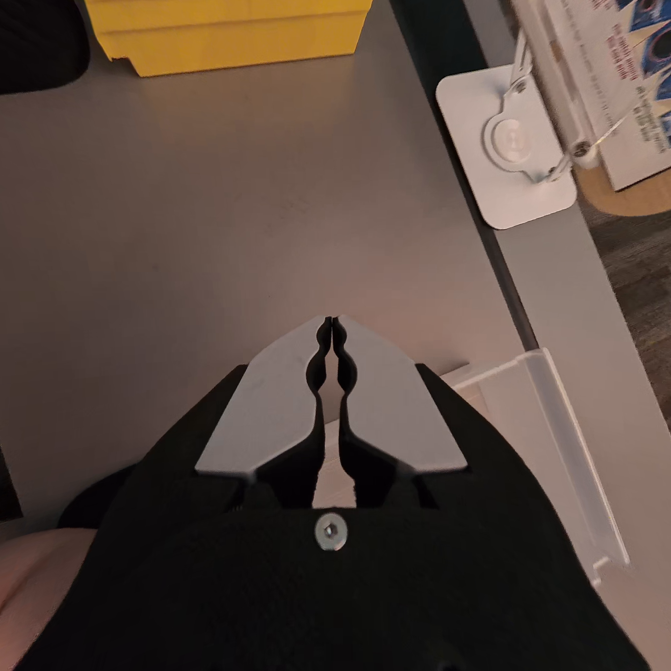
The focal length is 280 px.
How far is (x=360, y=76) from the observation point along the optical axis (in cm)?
37.1

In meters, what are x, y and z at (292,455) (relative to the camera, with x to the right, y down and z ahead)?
(-0.010, 0.029, 0.068)

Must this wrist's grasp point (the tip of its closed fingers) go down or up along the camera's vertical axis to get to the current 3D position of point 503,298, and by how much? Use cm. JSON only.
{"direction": "up", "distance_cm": 4.3}

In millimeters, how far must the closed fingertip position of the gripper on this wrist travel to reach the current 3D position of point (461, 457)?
92

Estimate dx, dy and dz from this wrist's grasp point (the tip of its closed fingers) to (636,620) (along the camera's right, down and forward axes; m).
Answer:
(0.403, 0.386, 0.230)

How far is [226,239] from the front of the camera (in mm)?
322

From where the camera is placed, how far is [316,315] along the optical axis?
333mm

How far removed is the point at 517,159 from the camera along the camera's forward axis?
393mm

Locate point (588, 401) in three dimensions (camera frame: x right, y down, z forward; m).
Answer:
(0.351, 0.092, 0.391)

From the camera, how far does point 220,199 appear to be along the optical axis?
32.4 cm

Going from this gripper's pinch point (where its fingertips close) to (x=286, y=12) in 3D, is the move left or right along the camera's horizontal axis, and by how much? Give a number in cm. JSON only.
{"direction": "left", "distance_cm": 5.0}

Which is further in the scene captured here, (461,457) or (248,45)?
(248,45)

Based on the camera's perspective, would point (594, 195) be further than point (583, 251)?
No

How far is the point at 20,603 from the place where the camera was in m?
0.206

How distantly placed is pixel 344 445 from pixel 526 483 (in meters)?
0.041

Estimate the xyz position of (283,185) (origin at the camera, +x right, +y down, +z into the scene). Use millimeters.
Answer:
(-63, -181, 339)

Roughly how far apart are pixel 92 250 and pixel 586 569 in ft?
1.895

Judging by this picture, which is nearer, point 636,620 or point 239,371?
point 239,371

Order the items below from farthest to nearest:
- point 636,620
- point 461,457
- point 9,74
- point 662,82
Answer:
point 636,620
point 9,74
point 662,82
point 461,457

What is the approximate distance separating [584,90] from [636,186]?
0.307 ft

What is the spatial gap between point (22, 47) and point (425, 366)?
1.630 feet

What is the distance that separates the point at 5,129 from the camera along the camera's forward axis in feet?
0.953

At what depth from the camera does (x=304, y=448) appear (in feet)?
0.229

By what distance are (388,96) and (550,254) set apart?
1.025ft

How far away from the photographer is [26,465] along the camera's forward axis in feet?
0.878

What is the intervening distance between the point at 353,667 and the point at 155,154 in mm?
424

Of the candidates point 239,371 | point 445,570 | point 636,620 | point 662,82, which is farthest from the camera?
point 636,620
